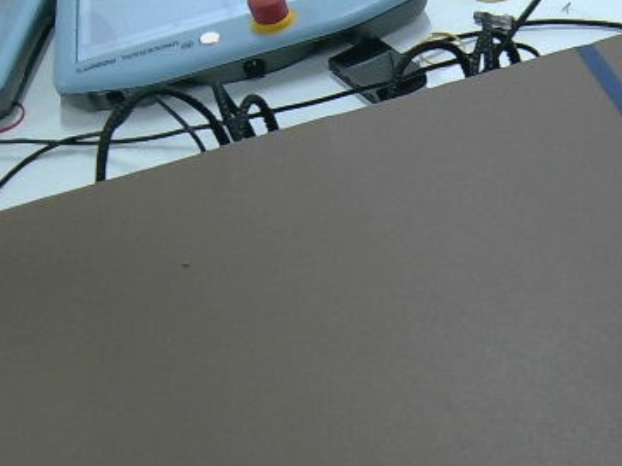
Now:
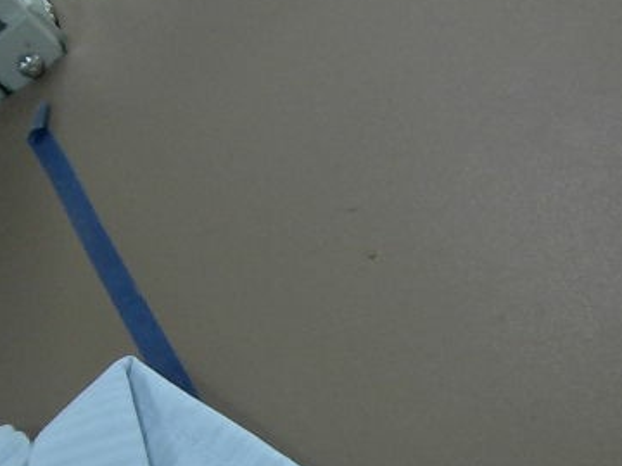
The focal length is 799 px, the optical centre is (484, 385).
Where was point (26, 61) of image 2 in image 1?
out of view
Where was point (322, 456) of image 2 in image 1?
out of view
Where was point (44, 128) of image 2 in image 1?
out of view
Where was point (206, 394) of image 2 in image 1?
out of view
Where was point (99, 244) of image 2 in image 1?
out of view
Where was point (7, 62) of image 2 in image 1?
out of view
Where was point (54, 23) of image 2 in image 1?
out of view
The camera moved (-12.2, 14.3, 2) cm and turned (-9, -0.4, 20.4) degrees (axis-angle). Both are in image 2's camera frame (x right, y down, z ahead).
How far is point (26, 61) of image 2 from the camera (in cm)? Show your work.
Same point in image 1: out of view, so can't triangulate
Depth ≈ 32.8 cm
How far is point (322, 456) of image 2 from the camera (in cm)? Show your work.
Same point in image 1: out of view, so can't triangulate
Depth ≈ 22.8 cm
